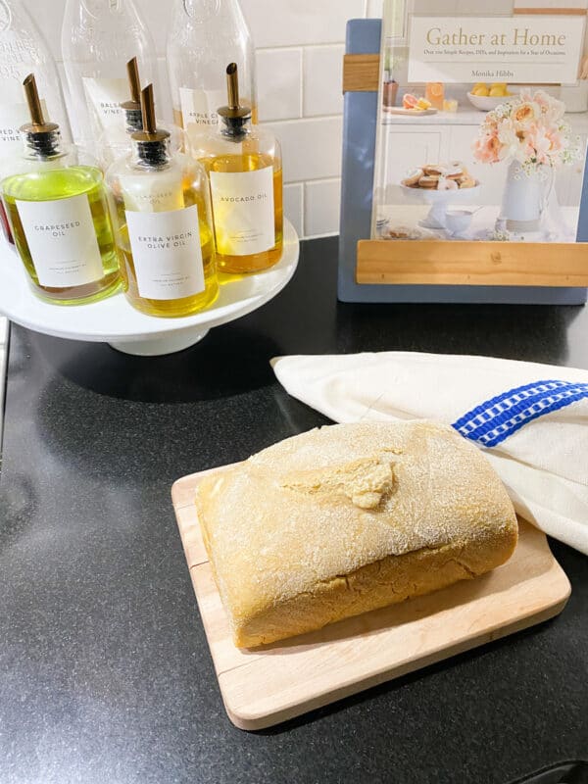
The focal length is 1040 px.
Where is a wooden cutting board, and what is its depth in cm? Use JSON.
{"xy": [366, 634], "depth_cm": 69.6}
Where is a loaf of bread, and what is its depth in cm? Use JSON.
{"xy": [349, 524], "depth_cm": 68.5}
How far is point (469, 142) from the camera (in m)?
0.93
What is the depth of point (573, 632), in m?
0.71
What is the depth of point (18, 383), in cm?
93.0
